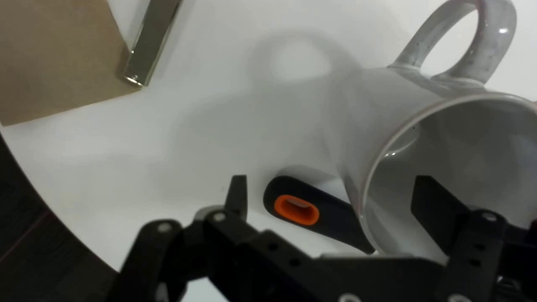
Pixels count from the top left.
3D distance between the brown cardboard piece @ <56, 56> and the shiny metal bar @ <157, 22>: 8.3 cm
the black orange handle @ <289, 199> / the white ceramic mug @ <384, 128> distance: 13.3 cm
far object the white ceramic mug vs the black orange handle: the black orange handle
